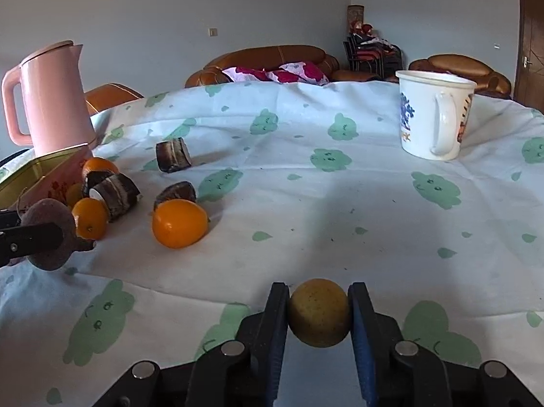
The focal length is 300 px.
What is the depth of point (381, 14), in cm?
366.8
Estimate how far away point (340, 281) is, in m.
0.171
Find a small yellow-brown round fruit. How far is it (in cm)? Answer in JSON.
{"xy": [318, 308], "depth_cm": 10.2}
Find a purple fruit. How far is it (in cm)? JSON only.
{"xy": [60, 214], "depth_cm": 15.0}
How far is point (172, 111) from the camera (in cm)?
47.3
